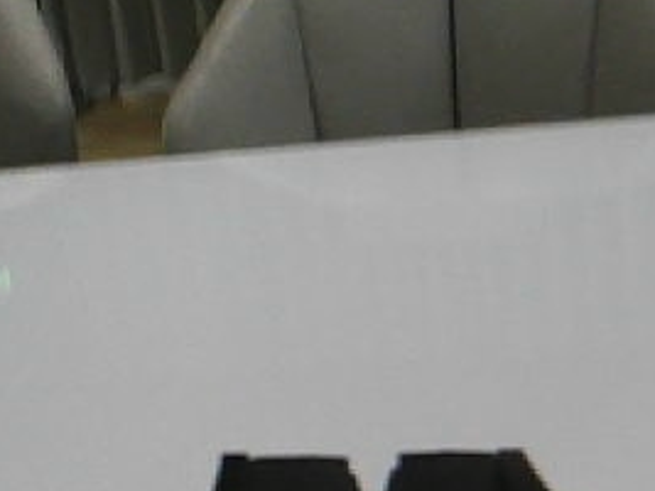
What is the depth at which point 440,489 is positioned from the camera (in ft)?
0.352

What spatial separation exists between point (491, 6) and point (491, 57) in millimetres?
44

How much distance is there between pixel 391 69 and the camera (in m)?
1.053

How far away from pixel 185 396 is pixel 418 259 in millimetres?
183

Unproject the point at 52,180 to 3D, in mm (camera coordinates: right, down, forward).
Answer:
(-208, -49, 918)

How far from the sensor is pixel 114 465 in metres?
0.528

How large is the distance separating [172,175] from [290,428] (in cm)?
39.0

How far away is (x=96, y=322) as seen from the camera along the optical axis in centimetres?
66.9

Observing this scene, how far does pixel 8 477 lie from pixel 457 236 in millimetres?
307

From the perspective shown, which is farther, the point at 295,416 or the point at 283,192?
the point at 283,192

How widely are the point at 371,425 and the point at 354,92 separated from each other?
562mm

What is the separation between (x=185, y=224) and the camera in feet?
2.612

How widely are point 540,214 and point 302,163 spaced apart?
21.5cm

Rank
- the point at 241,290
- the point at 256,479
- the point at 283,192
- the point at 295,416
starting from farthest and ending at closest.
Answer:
the point at 283,192 > the point at 241,290 > the point at 295,416 > the point at 256,479

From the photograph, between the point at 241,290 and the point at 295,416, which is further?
the point at 241,290

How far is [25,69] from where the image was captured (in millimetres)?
1125

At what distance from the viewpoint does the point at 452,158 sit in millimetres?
856

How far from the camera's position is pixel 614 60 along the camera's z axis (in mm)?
976

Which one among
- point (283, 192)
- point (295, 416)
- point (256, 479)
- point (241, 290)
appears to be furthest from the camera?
point (283, 192)

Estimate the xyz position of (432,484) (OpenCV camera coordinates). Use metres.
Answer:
(0.009, 0.021, 0.108)

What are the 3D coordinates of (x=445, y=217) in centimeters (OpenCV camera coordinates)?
(7.4, -1.8, 75.2)

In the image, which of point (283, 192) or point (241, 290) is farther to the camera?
point (283, 192)

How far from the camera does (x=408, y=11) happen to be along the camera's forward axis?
1049mm
